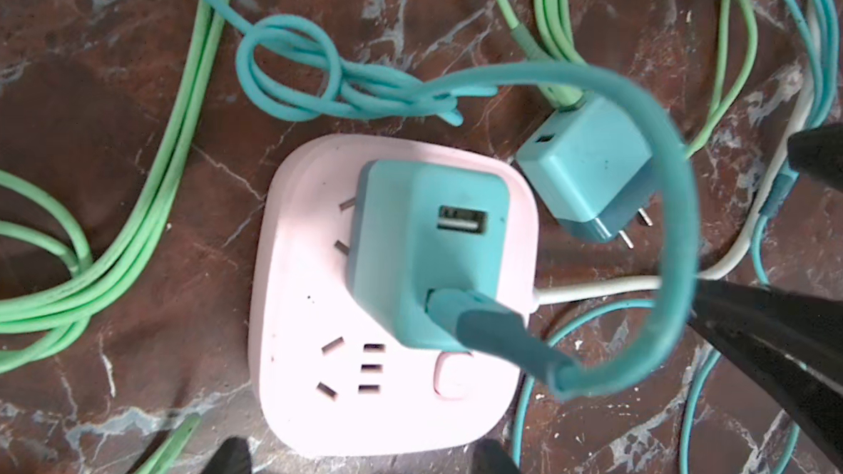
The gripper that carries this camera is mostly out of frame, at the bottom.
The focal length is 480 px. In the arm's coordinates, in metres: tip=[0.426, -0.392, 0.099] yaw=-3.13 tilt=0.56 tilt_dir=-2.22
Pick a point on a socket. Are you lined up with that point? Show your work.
Socket: at (354, 395)
Going straight down, the gripper lands at: (292, 365)
Gap right in the image ≈ 0.020 m
Gap up in the image ≈ -0.012 m
Image right, in the arm's axes = (cos(yaw), sin(yaw)) = (cos(-3.13), sin(-3.13)) = (-1.000, -0.012)
Image up, in the arm's axes = (-sin(yaw), cos(yaw)) = (0.012, -1.000)
Move = gap right × image right + gap up × image up = 0.020 × (-1.000, -0.012) + (-0.012) × (0.012, -1.000) = (-0.020, 0.012) m
Target = tip + move = (0.426, -0.392) + (-0.020, 0.012) = (0.406, -0.380) m
Length of the move = √((-0.020)² + 0.012²) = 0.023 m
Lined up (within 0.02 m)? 0.023 ≥ 0.02, so no
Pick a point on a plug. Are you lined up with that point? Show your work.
Plug: at (587, 155)
Going straight down, the gripper lands at: (292, 365)
Gap right in the image ≈ 0.117 m
Gap up in the image ≈ 0.061 m
Image right, in the arm's axes = (cos(yaw), sin(yaw)) = (cos(-3.13), sin(-3.13)) = (-1.000, -0.012)
Image up, in the arm's axes = (-sin(yaw), cos(yaw)) = (0.012, -1.000)
Move = gap right × image right + gap up × image up = 0.117 × (-1.000, -0.012) + 0.061 × (0.012, -1.000) = (-0.116, -0.062) m
Target = tip + move = (0.426, -0.392) + (-0.116, -0.062) = (0.310, -0.454) m
Length of the move = √((-0.116)² + (-0.062)²) = 0.132 m
Lined up (within 0.02 m)? 0.132 ≥ 0.02, so no
